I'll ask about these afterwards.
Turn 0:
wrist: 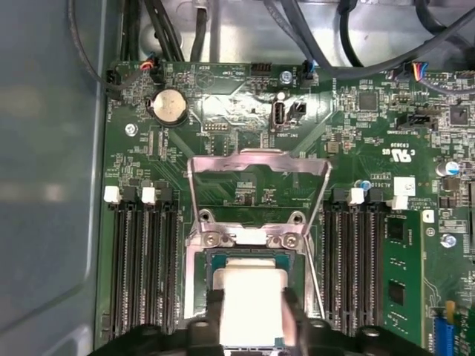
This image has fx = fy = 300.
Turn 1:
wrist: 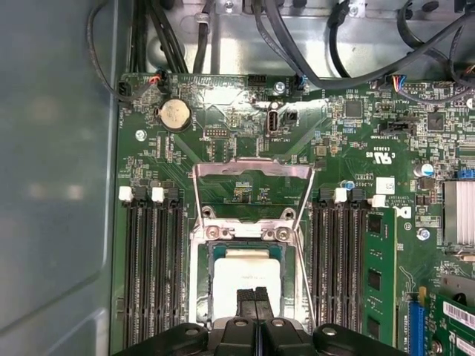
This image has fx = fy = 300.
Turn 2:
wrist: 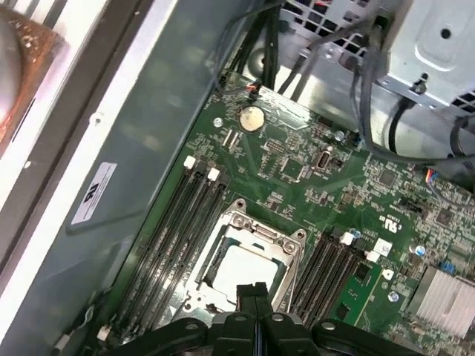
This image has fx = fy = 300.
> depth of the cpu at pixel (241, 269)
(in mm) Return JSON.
{"estimate_mm": 232}
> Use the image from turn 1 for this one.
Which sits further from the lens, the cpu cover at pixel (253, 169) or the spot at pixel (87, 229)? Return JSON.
{"estimate": "cpu cover at pixel (253, 169)"}
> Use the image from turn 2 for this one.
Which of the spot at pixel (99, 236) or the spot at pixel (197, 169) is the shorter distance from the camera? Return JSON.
{"estimate": "spot at pixel (99, 236)"}
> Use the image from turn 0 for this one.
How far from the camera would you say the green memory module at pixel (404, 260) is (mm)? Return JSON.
{"estimate_mm": 154}
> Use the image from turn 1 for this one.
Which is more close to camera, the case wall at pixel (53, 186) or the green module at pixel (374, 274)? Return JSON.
{"estimate": "case wall"}
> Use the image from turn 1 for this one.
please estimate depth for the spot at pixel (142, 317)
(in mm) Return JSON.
{"estimate_mm": 194}
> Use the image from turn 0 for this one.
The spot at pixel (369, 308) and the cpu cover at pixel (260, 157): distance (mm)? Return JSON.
{"estimate_mm": 109}
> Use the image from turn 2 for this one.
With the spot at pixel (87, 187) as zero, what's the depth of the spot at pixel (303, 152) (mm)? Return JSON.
{"estimate_mm": 121}
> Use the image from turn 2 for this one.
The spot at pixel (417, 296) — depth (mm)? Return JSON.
{"estimate_mm": 237}
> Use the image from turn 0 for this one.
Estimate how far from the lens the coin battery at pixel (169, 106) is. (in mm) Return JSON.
{"estimate_mm": 175}
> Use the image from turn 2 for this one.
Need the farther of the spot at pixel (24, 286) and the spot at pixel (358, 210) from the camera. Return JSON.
{"estimate": "spot at pixel (358, 210)"}
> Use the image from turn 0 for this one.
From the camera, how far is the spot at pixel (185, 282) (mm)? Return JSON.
{"estimate_mm": 172}
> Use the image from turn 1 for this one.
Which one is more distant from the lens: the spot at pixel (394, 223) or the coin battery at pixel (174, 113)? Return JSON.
{"estimate": "coin battery at pixel (174, 113)"}
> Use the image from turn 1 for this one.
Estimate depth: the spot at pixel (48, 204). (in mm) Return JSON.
{"estimate_mm": 131}
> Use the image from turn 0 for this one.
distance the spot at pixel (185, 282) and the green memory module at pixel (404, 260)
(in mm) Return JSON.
{"estimate_mm": 122}
